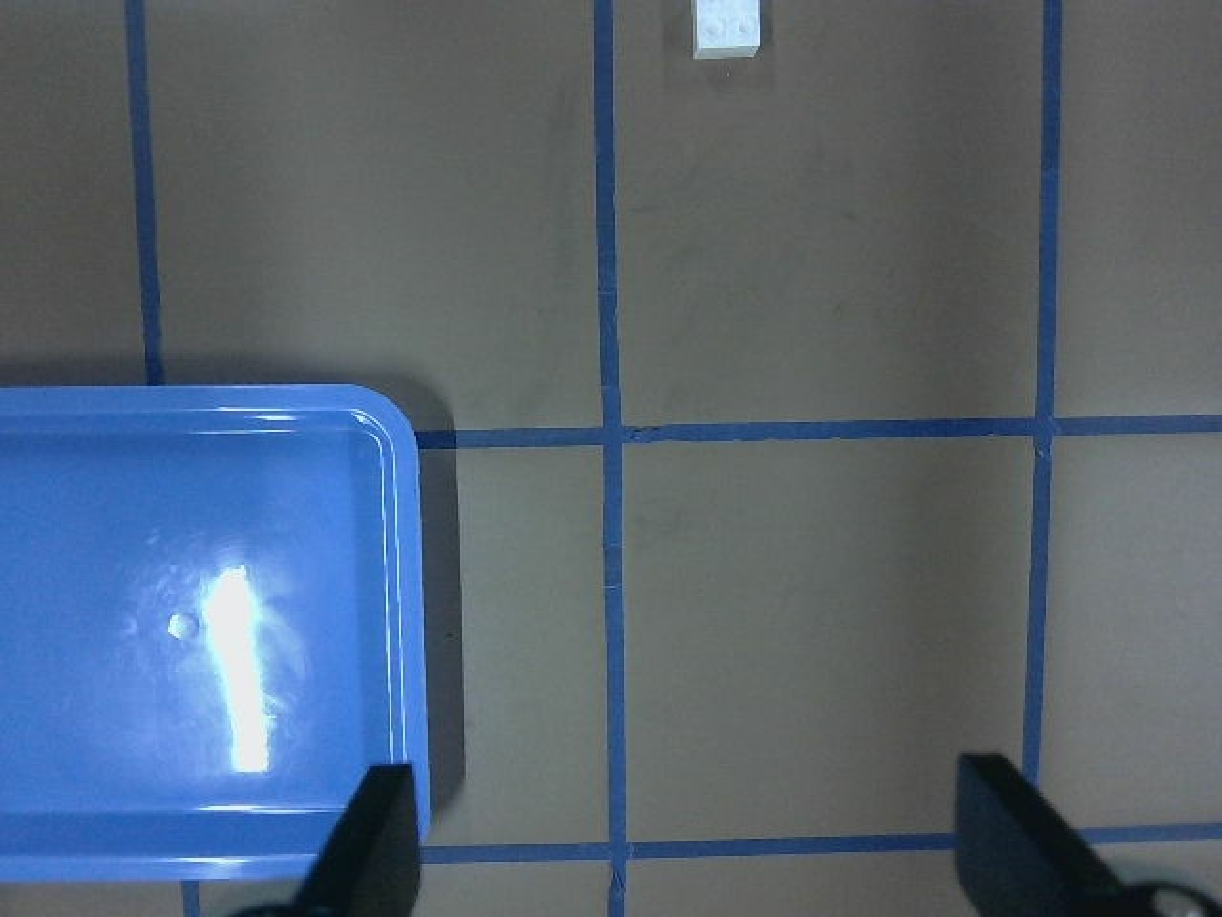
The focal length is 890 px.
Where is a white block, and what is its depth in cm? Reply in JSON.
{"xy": [711, 42], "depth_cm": 44.5}
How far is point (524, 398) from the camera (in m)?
0.48
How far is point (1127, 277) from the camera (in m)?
0.48
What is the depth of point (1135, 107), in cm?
47.1
